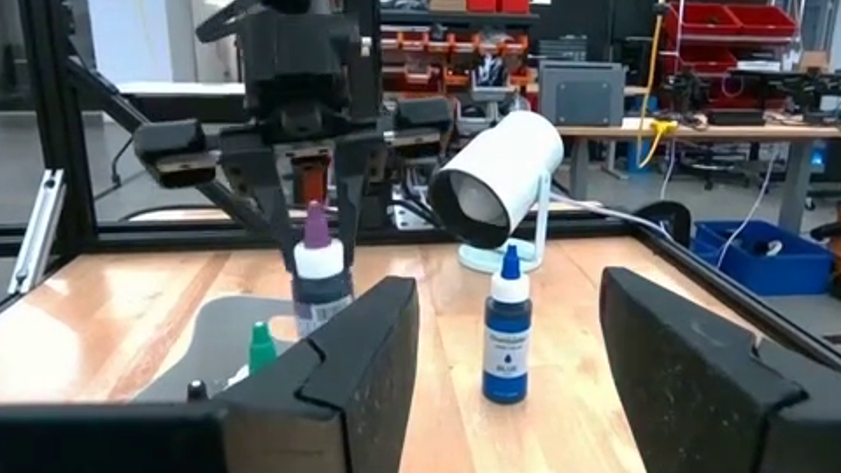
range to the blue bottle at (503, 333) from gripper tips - 29.3 cm
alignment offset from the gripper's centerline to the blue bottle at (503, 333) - 2.1 cm right, then 17.3 cm down
